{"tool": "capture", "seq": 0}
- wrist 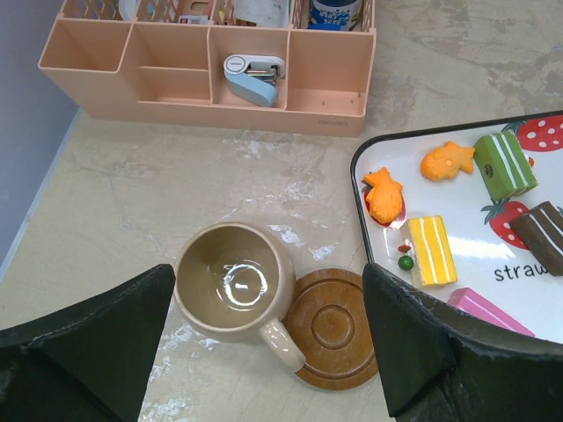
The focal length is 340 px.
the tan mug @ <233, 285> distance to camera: 33.4 cm.
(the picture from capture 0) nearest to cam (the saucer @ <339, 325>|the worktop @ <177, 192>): The saucer.
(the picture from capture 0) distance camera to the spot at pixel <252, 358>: 32.5 cm.
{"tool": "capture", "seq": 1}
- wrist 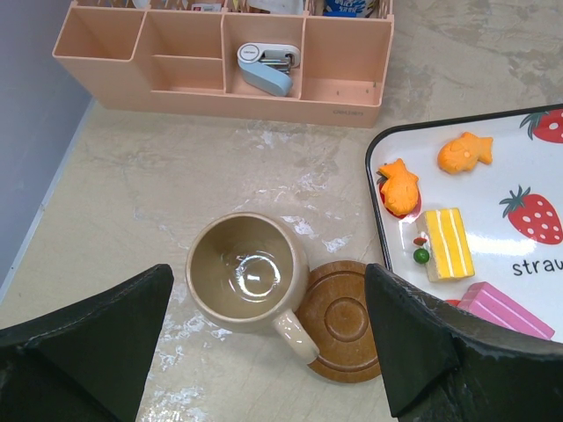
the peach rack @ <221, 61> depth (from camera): 35.1 cm.
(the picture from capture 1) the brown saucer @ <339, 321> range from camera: 32.0 cm.
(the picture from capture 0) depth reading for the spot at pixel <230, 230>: 28.0 cm.
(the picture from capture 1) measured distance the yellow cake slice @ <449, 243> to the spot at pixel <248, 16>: 28.8 cm.
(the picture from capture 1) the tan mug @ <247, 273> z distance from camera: 33.5 cm.
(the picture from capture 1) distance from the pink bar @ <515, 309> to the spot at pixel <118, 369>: 31.2 cm.
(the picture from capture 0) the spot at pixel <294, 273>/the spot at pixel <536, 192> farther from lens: The spot at pixel <536, 192>.
